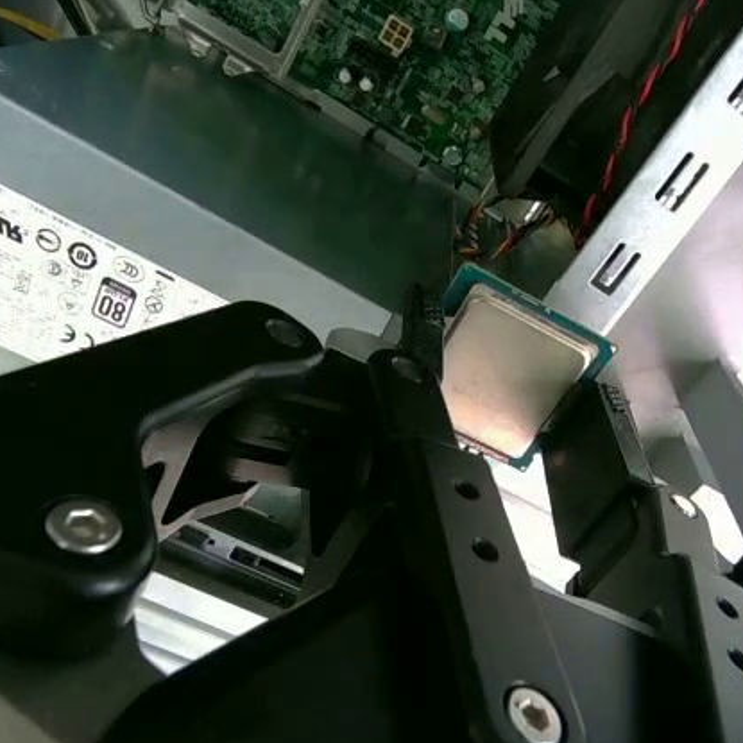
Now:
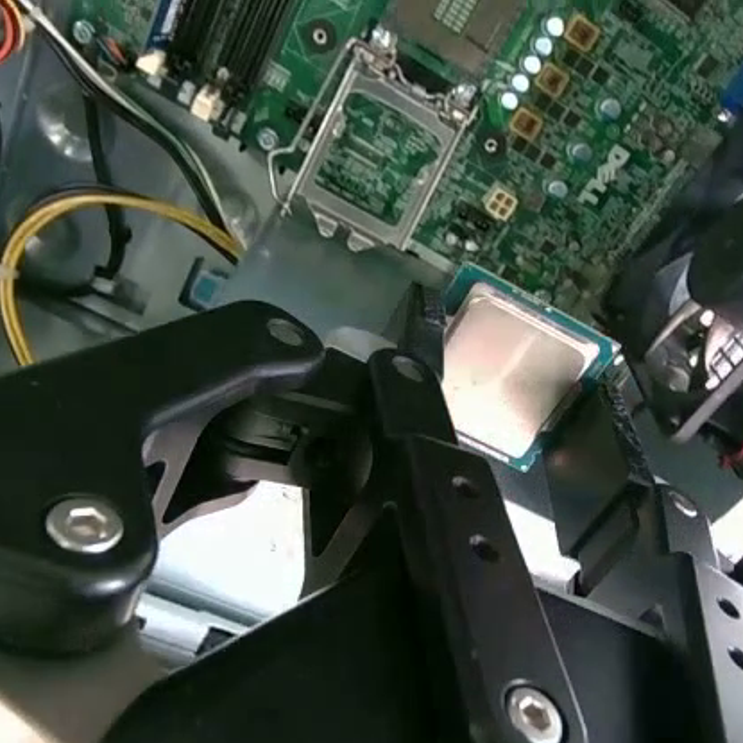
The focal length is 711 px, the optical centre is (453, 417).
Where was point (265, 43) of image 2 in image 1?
out of view
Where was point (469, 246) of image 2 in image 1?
[365, 84]
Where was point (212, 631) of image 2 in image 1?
hidden
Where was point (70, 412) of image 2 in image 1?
on the gripper
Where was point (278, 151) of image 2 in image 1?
out of view
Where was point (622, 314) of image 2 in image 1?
[506, 126]
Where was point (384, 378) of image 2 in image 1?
on the gripper
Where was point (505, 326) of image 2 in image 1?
moved
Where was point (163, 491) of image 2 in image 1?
on the gripper
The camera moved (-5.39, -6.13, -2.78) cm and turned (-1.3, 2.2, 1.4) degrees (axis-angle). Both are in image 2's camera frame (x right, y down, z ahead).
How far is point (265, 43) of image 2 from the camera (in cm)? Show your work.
Match in image 1: out of view, so can't triangulate
Depth by eye ≈ 25.6 cm
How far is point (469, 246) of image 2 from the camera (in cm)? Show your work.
Match in image 1: (365, 84)
Lens distortion: small
With the camera's turn undone = (365, 84) rotated by (1.3, -2.2, -1.4) degrees = (328, 65)
Parallax in y = 65 − 246 = -181 px
Pixels from centre = 65 − 417 = -352 px
Depth = (focal length × move down − pixels from centre × move ahead) / parallax = (711 × (-6.13) − (-352) × (-2.78)) / (-181) = (-4358.43 − 978.56) / (-181) = -5336.99 / (-181) = 29.5 cm
